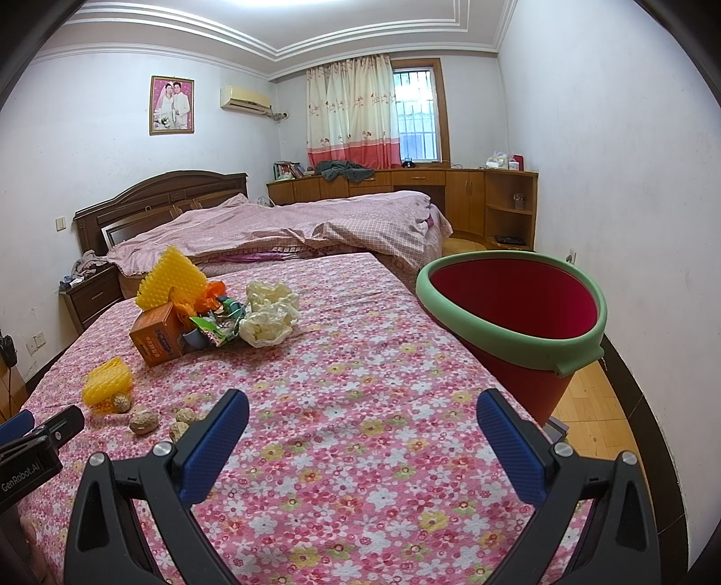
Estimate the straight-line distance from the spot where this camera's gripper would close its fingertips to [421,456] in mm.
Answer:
51

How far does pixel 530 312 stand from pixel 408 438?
0.35 meters

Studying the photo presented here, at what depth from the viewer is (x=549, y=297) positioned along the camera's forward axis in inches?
13.75

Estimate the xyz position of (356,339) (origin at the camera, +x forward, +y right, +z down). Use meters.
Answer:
(0.242, -0.004, 0.024)

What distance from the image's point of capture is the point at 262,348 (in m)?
0.24

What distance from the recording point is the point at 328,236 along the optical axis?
2.796ft

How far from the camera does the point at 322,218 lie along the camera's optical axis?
4.269 ft

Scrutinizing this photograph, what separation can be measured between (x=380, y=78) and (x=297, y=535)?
12.715 feet

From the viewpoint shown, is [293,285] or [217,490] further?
[293,285]

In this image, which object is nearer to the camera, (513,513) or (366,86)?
(513,513)

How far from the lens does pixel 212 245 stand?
1092 millimetres

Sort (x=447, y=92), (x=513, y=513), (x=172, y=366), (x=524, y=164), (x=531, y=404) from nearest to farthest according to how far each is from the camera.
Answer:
(x=513, y=513)
(x=172, y=366)
(x=531, y=404)
(x=524, y=164)
(x=447, y=92)

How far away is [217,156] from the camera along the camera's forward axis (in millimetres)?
2370

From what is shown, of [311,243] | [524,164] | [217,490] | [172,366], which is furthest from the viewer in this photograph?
[524,164]

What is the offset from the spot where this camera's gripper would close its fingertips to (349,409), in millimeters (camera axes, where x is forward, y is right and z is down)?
(42, -8, 26)

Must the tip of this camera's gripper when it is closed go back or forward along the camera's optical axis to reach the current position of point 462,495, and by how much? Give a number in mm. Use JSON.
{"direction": "back", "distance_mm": 24}

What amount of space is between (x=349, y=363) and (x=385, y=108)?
11.743ft

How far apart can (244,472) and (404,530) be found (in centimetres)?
9.1

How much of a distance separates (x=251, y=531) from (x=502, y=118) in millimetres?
3721

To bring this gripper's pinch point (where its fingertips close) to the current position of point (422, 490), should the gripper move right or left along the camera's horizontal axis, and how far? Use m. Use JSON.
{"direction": "right", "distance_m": 0.029}

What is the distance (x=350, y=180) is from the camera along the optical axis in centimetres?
299.5

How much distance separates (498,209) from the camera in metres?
2.15

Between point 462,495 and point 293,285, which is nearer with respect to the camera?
point 462,495

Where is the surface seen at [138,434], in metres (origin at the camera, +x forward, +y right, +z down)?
(0.140, -0.166, 0.091)

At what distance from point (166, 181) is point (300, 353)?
2574mm

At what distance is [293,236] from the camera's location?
92.9 cm

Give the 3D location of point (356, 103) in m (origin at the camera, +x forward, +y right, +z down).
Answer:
(2.740, -0.057, -2.627)
